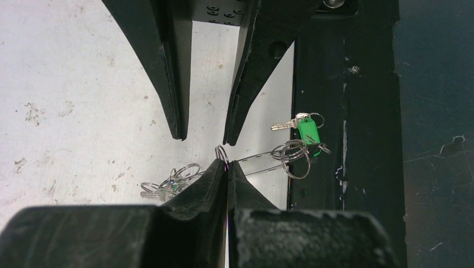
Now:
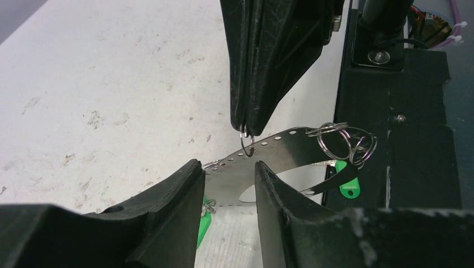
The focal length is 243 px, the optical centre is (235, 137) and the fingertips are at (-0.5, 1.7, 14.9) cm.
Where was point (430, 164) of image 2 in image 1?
[379, 113]
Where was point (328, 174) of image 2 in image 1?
[292, 136]
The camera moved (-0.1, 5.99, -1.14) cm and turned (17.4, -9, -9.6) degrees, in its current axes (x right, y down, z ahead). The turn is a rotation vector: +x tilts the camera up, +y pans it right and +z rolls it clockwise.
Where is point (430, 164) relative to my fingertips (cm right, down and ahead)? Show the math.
Same point in image 1: (379, 113)
Lens distortion: small
Without the rotation = (379, 113) rotated by (-17.4, 9, 9.6) degrees = (438, 221)
Disparity in y = 221 - 164 = 57 px
Pixels from centre = 221 - 137 = 84 px
Depth = (focal length * move down - pixels from centre * move ahead) / disparity = (243 * 5.99 - 84 * (-1.14)) / 57 = (1455.57 - (-95.76)) / 57 = 1551.33 / 57 = 27.2 cm
Right of the camera: about 22.1 cm
Down from the camera: about 3.2 cm
Offset = (right, down, depth) - fingertips = (22.1, 3.2, 27.2) - (-0.5, 1.7, 14.9) = (22.6, 1.5, 12.3) cm
Between the fingers? no
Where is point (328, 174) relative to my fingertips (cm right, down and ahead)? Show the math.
Same point in image 1: (292, 136)
Lens distortion: small
Without the rotation = (292, 136) rotated by (-17.4, 9, 9.6) degrees = (331, 228)
Disparity in y = 228 - 174 = 54 px
Pixels from centre = 228 - 137 = 91 px
Depth = (focal length * move down - pixels from centre * move ahead) / disparity = (243 * 5.99 - 91 * (-1.14)) / 54 = (1455.57 - (-103.74)) / 54 = 1559.31 / 54 = 28.9 cm
Right of the camera = (x - centre x) * depth / focal length = (328 - 235) * 28.9 / 243 = 11.1 cm
Down from the camera = (y - centre y) * depth / focal length = (174 - 137) * 28.9 / 243 = 4.4 cm
Offset = (right, down, depth) - fingertips = (11.1, 4.4, 28.9) - (-0.5, 1.7, 14.9) = (11.6, 2.7, 14.0) cm
Between the fingers? no
